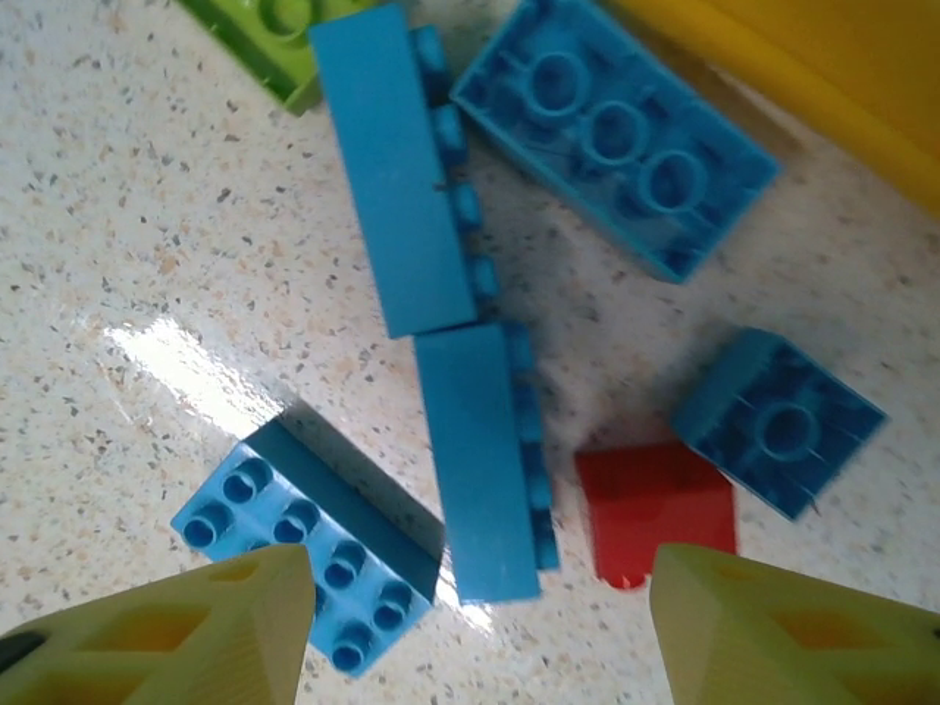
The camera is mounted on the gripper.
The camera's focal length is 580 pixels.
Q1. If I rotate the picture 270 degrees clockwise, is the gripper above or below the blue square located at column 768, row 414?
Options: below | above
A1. below

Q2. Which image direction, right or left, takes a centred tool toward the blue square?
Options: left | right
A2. right

